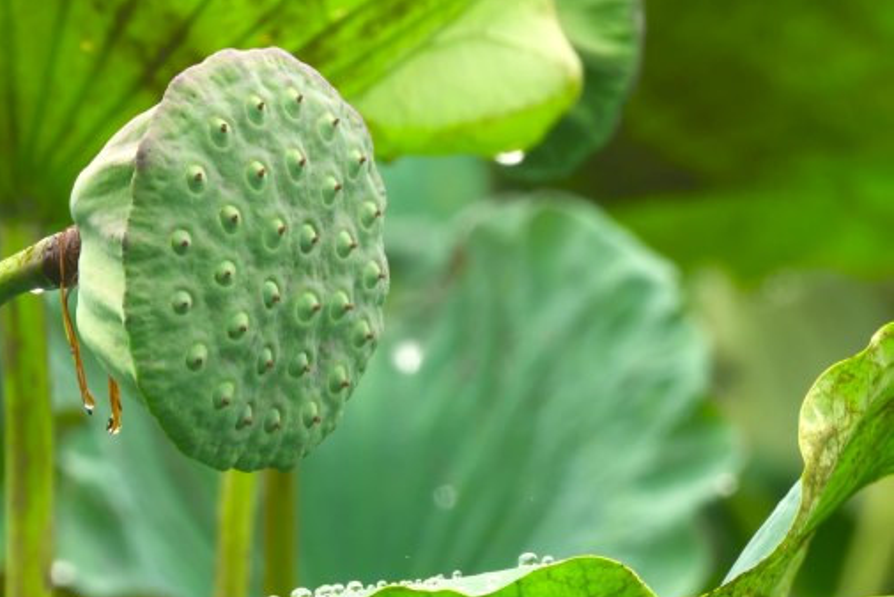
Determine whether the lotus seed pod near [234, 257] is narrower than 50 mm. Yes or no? No
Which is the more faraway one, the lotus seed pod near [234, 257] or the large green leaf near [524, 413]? the large green leaf
